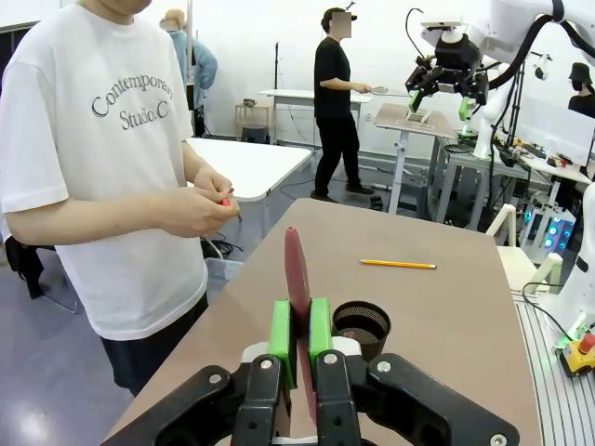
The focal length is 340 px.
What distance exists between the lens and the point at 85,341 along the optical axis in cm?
153.0

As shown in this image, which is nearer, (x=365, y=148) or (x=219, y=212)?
(x=219, y=212)

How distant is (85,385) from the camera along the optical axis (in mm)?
1303

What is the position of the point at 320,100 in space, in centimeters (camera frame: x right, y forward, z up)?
(16.0, 253.8, 103.6)

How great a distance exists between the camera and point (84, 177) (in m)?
0.41

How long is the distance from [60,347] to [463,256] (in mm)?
1954

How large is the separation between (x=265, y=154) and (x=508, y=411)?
49.09 inches

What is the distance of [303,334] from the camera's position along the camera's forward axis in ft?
0.47

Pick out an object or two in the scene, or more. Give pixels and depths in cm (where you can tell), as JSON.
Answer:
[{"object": "pen", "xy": [296, 273]}, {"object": "holder", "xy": [362, 327], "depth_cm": 49.7}]

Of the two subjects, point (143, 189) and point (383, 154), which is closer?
point (143, 189)

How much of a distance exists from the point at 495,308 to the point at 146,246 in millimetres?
694

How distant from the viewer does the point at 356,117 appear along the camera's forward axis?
3.86m

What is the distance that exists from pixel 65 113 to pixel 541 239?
9.583 ft

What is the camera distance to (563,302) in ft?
2.28

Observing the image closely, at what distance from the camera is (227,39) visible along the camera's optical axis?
155.79 inches

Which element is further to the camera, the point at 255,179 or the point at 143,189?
the point at 255,179

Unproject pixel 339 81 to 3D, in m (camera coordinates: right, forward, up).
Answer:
(0.302, 2.386, 1.144)

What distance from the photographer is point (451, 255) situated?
0.79 metres
